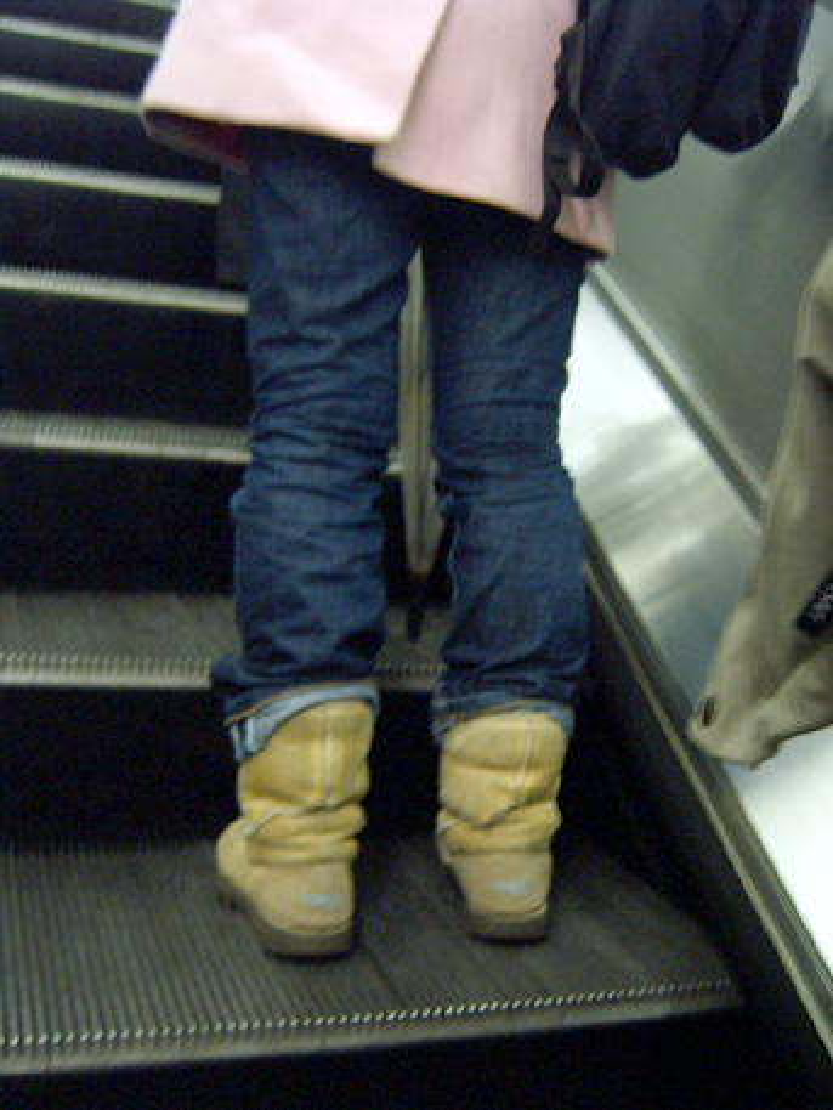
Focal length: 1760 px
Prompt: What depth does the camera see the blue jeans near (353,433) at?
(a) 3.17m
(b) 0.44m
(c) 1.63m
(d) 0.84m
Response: (c)

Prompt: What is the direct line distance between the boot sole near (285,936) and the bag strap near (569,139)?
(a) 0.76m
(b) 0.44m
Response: (a)

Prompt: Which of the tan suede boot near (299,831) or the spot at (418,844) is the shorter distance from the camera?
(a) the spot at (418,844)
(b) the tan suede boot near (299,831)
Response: (b)

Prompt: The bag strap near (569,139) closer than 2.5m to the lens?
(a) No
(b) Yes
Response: (b)

